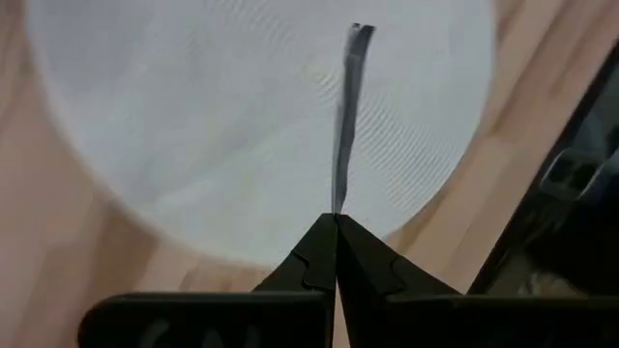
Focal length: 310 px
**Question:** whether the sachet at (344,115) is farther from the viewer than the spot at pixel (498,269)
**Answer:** no

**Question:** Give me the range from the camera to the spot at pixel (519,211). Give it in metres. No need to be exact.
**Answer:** approx. 0.37 metres

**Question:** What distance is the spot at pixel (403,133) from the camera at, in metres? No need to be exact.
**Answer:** approx. 0.30 metres

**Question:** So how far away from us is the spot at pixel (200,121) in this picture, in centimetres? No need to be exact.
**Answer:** approx. 24 centimetres

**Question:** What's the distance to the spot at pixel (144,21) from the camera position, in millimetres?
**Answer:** approx. 216 millimetres

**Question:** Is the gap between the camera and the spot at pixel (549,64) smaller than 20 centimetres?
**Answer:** no

